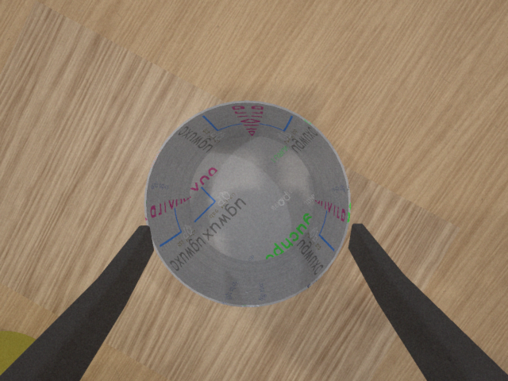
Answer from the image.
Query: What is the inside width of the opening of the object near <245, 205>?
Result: About 5 in.
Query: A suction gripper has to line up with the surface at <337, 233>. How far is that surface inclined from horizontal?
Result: About 87 deg.
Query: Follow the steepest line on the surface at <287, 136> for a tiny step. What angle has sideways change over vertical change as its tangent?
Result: About 15 deg.
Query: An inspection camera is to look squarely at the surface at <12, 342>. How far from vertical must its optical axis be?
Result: About 86 deg.
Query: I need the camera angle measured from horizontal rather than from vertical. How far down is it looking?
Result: About 86 deg.
